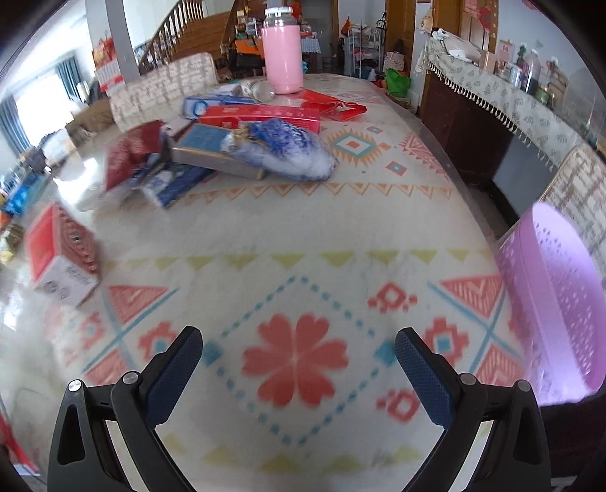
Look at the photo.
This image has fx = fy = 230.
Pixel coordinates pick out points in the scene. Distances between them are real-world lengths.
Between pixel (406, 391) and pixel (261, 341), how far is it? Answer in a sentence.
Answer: My estimate is 3.3 in.
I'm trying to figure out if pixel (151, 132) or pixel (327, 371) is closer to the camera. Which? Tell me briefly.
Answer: pixel (327, 371)
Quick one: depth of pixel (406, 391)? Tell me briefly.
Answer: Maybe 3.9 in.
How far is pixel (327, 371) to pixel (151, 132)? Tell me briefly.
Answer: About 9.5 in apart.
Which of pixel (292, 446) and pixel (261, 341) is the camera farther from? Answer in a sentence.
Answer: The farther one is pixel (261, 341).
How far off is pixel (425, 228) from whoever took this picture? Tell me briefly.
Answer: Estimated at 6.2 in.
